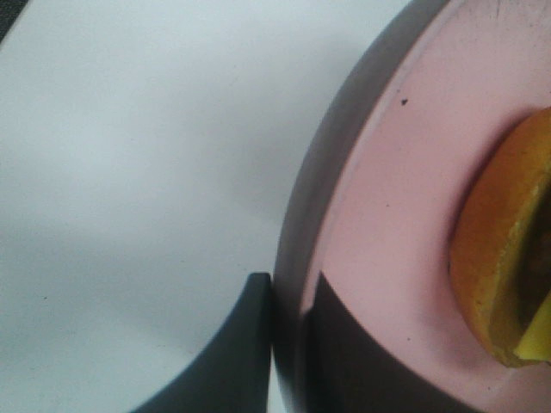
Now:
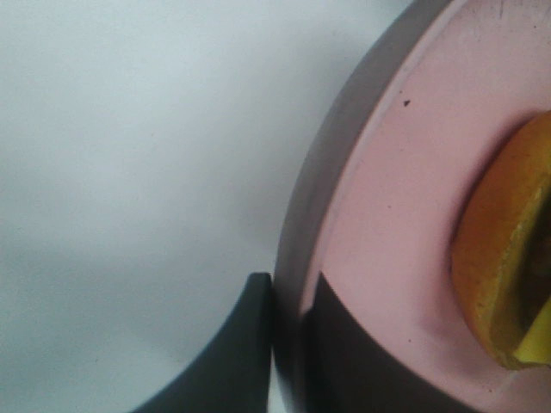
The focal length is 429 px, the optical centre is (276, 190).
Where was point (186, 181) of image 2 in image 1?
[264, 111]
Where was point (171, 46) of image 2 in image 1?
out of view
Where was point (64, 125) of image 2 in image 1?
[175, 56]
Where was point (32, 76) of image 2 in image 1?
[154, 12]
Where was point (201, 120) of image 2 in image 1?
[278, 59]
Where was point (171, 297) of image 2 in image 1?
[246, 213]
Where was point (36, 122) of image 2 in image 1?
[155, 52]
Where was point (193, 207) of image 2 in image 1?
[267, 135]
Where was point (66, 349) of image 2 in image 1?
[166, 249]
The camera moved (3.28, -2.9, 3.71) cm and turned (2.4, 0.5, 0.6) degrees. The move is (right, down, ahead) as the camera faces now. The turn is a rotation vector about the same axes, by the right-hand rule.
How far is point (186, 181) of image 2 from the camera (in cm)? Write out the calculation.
In image 1: (264, 111)
Lens distortion: small
With the camera's turn undone = (264, 111) rotated by (-2.4, -0.5, -0.6) degrees = (260, 130)
Parallax in x = 260 - 186 = 74 px
Pixels from centre = 260 - 276 = -16 px
Depth = (focal length * move right - pixels from centre * move ahead) / parallax = (429 * 3.28 - (-16) * 3.71) / 74 = (1407.12 - (-59.36)) / 74 = 1466.48 / 74 = 19.8 cm
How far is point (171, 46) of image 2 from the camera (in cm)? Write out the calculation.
In image 1: out of view, so can't triangulate
Depth ≈ 18.2 cm
